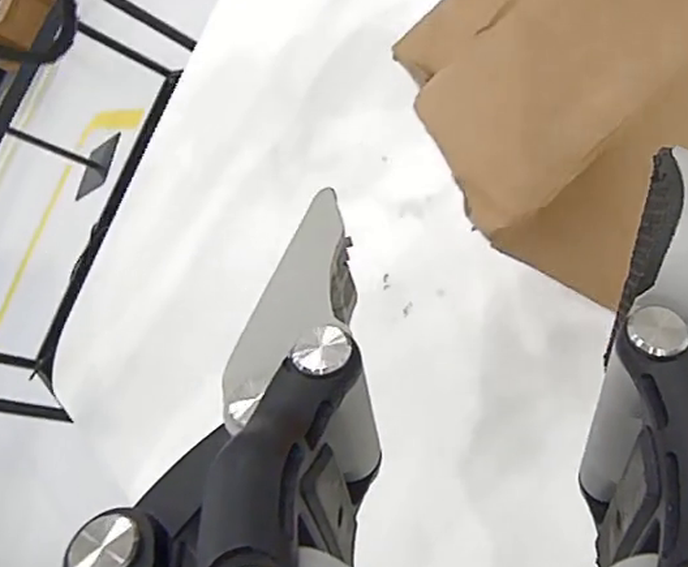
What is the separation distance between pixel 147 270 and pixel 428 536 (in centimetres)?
31.4

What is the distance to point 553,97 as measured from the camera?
0.133m

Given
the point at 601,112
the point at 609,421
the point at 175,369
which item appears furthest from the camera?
the point at 175,369

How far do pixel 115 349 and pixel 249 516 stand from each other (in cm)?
42.0

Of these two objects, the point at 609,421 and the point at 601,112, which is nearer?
the point at 609,421

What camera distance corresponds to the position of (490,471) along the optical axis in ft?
0.688

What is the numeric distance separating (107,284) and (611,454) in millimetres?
488

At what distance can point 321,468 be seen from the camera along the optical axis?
0.083 m

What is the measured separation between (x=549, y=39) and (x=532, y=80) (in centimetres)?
1.1

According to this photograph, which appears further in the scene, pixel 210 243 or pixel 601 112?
pixel 210 243

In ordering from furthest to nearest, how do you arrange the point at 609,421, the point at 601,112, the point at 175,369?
the point at 175,369, the point at 601,112, the point at 609,421

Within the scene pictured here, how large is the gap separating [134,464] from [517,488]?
258 millimetres

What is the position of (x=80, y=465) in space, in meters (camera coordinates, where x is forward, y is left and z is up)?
(2.077, 0.744, -0.507)

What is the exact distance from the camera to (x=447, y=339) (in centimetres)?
24.1

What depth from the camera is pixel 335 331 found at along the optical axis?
0.323 ft

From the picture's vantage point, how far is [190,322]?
15.84 inches

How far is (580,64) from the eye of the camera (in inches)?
5.07

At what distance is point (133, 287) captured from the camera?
48.3 cm

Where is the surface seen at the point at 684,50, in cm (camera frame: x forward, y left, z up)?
(11.2, -6.6, 4.6)

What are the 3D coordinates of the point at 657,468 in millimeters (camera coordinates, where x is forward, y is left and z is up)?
(68, -34, -22)

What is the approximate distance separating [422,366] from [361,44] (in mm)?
203

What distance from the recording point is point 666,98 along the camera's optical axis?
0.384 ft
